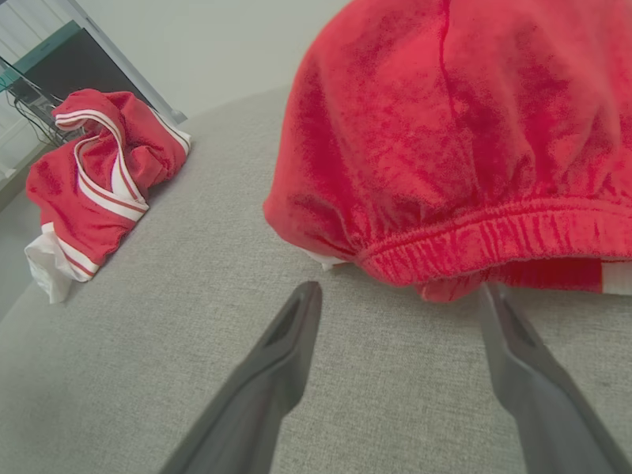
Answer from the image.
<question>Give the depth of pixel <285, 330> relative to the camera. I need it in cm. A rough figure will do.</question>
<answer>9 cm</answer>
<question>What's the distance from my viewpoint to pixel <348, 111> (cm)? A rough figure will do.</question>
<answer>11 cm</answer>
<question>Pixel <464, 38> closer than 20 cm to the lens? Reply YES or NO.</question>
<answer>YES</answer>
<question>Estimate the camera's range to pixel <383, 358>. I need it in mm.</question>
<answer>172 mm</answer>
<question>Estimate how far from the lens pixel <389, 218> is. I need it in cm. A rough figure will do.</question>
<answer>12 cm</answer>
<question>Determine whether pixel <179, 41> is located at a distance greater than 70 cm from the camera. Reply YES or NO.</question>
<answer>YES</answer>
